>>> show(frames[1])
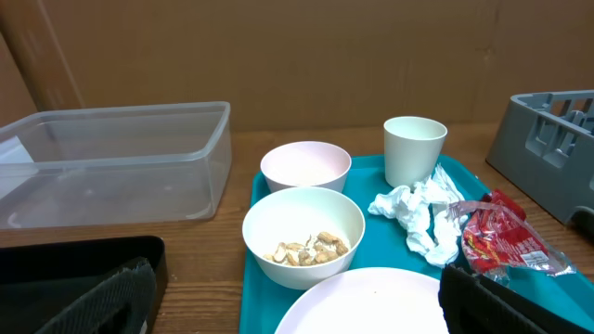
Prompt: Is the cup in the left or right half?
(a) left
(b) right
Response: b

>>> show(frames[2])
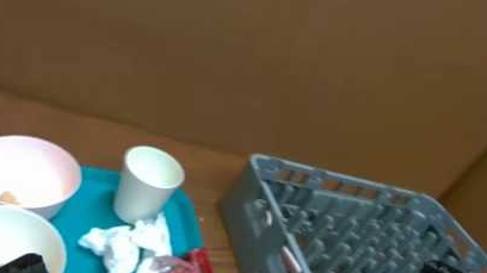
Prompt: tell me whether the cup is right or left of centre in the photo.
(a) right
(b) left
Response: b

